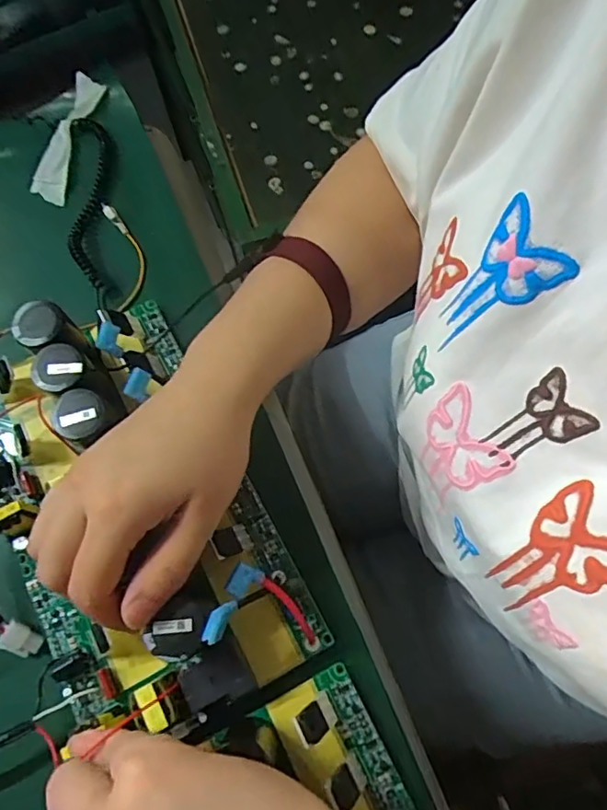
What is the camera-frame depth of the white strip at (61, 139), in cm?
42.5
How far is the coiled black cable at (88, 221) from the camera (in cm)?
40.1
